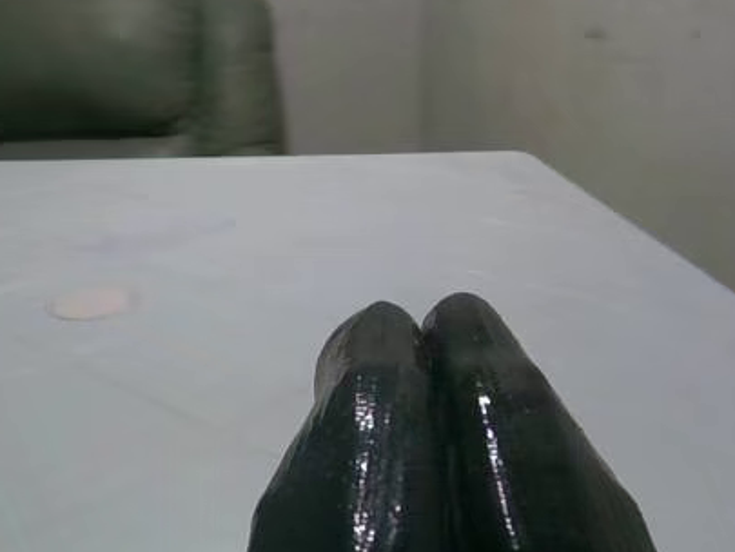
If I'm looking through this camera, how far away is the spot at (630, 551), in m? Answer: approx. 0.06 m
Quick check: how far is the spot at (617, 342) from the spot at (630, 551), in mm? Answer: approx. 349 mm
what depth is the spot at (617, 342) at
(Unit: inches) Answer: approx. 16 in
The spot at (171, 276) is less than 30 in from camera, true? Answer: yes
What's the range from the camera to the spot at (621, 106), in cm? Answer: approx. 86 cm
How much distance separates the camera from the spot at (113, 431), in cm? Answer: approx. 31 cm
